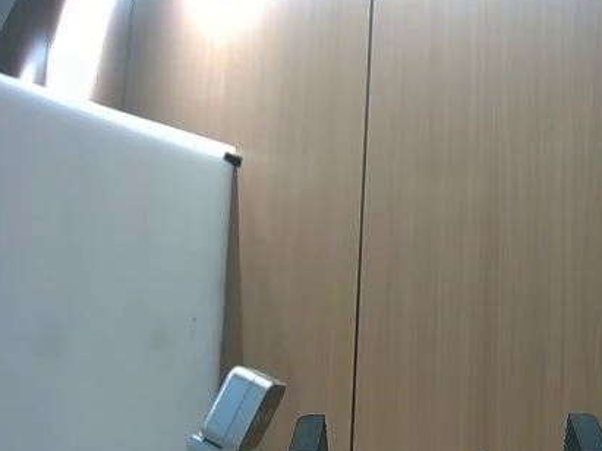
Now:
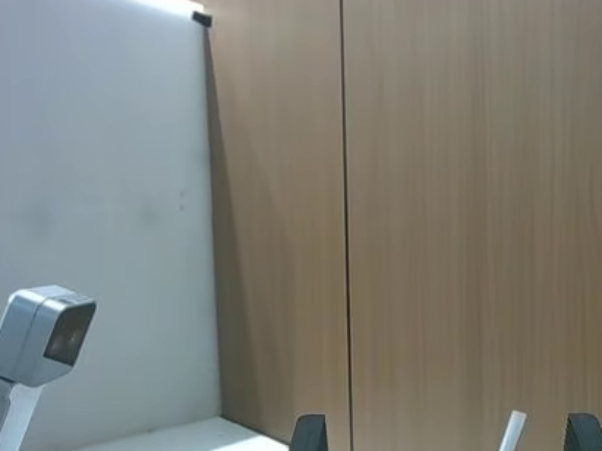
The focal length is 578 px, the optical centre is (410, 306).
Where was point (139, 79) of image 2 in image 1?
[167, 211]
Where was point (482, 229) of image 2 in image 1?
[493, 382]
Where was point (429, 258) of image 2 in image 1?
[438, 406]
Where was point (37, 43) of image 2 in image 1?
[77, 177]
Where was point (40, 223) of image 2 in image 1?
[51, 345]
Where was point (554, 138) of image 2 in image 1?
[566, 301]
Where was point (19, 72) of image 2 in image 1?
[56, 203]
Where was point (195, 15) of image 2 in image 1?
[226, 156]
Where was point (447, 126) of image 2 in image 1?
[460, 279]
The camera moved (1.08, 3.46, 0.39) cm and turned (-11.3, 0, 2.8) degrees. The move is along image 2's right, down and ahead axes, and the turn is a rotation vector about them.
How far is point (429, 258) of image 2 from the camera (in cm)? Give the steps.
Same point in image 1: (438, 406)
Lens distortion: small
Without the rotation = (438, 406) rotated by (11.3, 0, -2.8) degrees = (440, 290)
Shift in y = 290 - 258 = 32 px
Pixels from centre = 290 - 306 = -16 px
Depth = (focal length × move down - pixels from centre × move ahead) / shift = (578 × 3.46 - (-16) × 0.39) / 32 = (1999.88 - (-6.24)) / 32 = 2006.12 / 32 = 62.7 cm
